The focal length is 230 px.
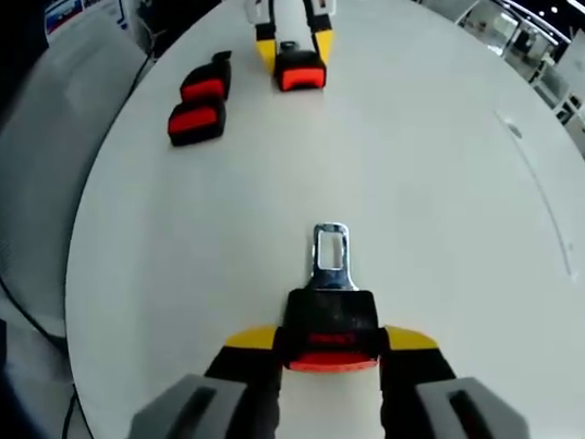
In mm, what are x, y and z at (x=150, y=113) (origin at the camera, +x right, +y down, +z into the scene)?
(-181, -131, 226)

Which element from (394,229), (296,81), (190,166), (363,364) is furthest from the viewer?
(296,81)

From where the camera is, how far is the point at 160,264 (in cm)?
14.8

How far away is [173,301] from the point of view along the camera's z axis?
137mm

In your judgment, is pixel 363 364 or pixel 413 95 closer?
pixel 363 364

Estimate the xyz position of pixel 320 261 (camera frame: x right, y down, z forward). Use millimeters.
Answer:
(18, 28, 147)

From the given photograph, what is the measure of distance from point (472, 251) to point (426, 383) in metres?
0.14

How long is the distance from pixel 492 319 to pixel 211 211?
0.24 meters

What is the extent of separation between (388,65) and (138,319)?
0.42 meters

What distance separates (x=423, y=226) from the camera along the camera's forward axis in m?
0.16

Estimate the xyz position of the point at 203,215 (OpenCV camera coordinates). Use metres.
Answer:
(-0.067, -0.004, 0.164)

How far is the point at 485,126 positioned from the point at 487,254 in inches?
8.28

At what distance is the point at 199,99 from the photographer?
0.580 feet

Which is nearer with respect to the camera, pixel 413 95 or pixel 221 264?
pixel 221 264

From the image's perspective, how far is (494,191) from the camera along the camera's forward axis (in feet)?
0.57

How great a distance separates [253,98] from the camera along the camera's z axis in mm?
224

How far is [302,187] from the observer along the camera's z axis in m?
0.17

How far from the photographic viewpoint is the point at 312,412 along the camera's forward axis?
10.6cm

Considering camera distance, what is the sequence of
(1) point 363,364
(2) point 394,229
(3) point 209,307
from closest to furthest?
1. (1) point 363,364
2. (3) point 209,307
3. (2) point 394,229

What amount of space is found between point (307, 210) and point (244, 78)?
0.20 m

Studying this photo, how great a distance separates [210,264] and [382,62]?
35.5 cm

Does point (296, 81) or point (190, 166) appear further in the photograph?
point (296, 81)

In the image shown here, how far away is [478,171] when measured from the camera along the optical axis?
0.604ft
